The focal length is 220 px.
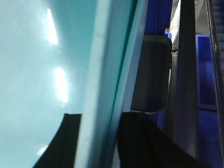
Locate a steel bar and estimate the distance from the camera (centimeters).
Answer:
(186, 58), 45.6 centimeters

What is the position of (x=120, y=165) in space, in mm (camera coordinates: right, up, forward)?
(3, -29, 80)

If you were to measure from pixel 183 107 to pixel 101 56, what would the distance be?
34.6 centimetres

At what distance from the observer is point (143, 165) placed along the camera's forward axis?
7.5 centimetres

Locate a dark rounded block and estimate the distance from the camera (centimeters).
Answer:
(151, 76), 50.7 centimeters

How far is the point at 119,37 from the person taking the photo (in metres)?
0.10

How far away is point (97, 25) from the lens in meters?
0.08

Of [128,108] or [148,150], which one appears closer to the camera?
[148,150]

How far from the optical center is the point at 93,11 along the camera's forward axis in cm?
16.8

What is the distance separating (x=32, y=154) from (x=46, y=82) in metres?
0.07

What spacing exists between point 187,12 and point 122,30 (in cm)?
48.8

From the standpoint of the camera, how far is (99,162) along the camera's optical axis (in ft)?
0.29

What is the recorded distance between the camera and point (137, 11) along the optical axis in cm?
10.8

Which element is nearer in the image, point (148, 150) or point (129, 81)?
point (148, 150)

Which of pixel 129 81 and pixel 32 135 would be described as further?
pixel 32 135

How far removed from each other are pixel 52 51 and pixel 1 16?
56mm

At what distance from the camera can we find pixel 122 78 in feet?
0.36

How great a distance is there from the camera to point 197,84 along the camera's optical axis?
16.63 inches

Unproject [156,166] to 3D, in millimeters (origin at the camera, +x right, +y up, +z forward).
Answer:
(14, -26, 73)

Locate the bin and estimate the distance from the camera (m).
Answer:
(16,58), 0.185 m
